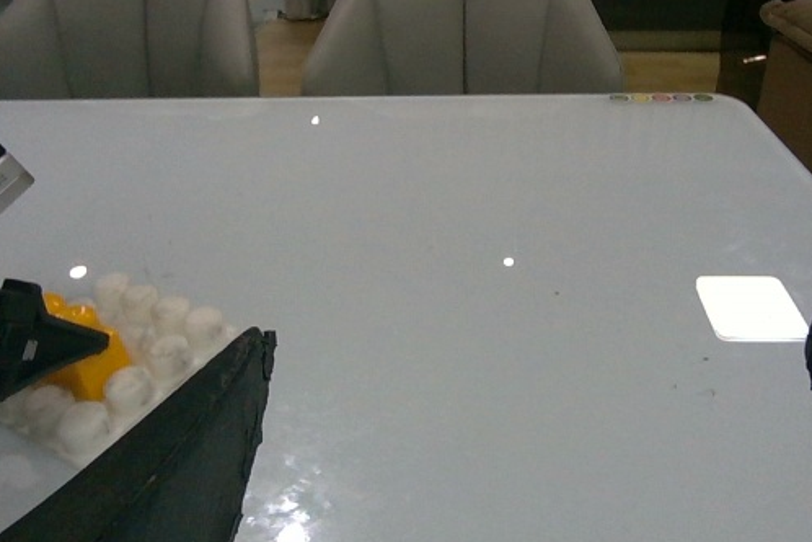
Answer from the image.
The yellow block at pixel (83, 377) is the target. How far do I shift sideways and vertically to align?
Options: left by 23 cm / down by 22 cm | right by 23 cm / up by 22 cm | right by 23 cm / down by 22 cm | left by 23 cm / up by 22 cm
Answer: left by 23 cm / down by 22 cm
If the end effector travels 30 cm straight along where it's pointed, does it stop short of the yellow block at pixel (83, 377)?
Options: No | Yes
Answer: No
